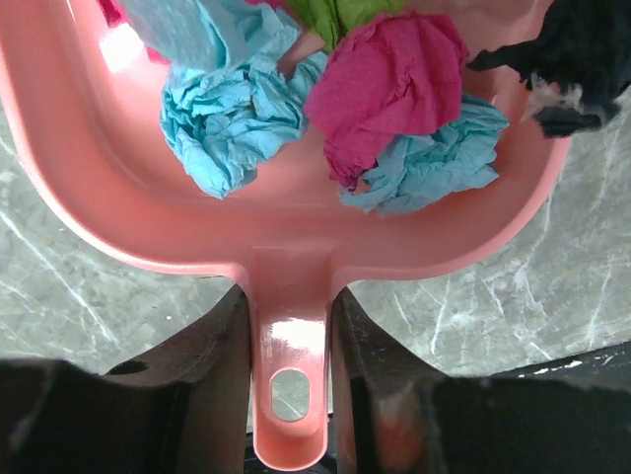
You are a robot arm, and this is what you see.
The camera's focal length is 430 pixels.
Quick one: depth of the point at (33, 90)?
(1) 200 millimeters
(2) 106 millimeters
2
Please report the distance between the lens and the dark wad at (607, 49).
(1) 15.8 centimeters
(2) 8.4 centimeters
2
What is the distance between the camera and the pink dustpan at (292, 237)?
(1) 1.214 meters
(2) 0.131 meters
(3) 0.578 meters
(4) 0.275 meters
2
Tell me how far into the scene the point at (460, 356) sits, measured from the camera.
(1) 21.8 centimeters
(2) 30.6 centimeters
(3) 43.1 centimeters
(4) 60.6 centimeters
1
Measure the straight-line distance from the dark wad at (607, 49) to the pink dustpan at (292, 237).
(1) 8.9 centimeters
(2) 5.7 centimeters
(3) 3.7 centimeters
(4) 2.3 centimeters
1
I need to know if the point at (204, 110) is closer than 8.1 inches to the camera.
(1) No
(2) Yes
2
